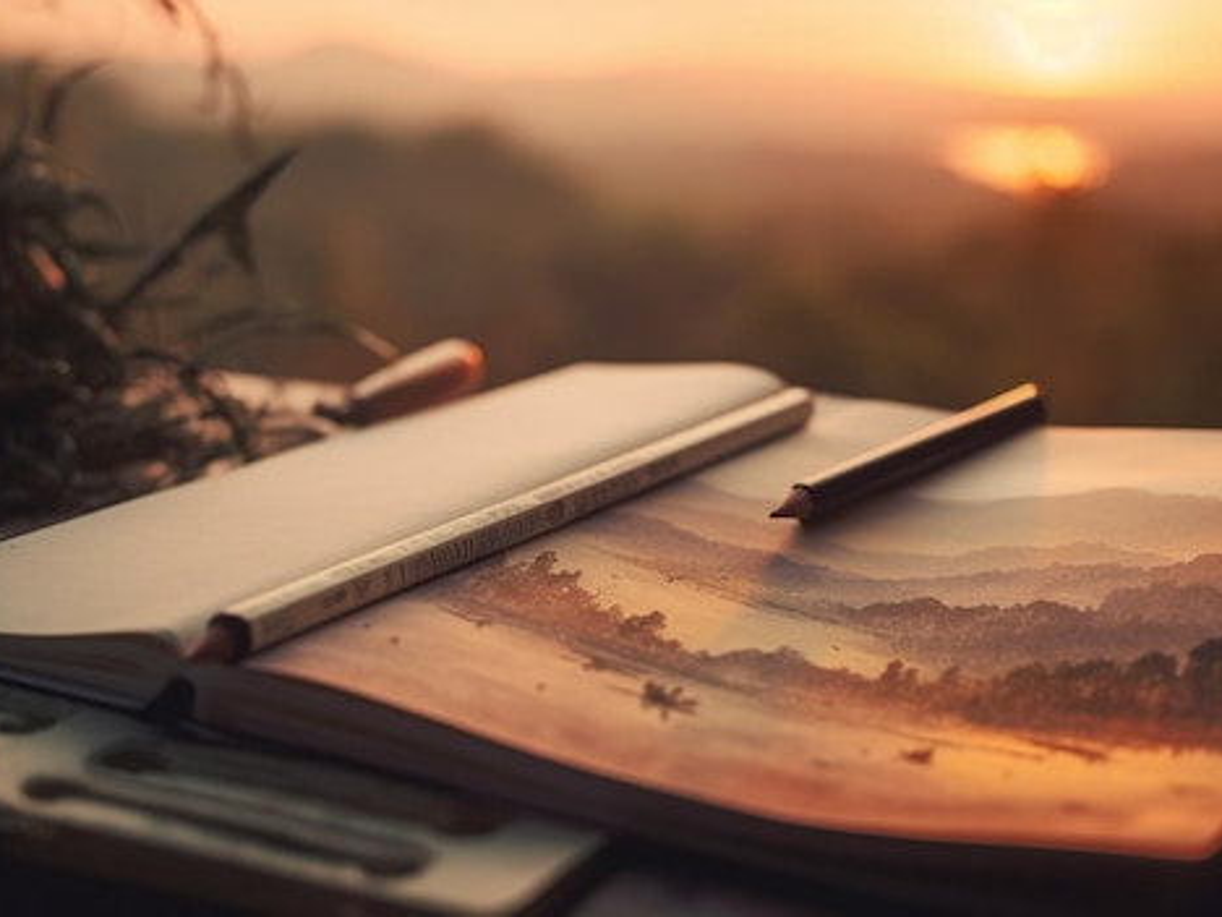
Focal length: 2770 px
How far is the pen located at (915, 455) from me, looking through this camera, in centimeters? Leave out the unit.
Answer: 85.2
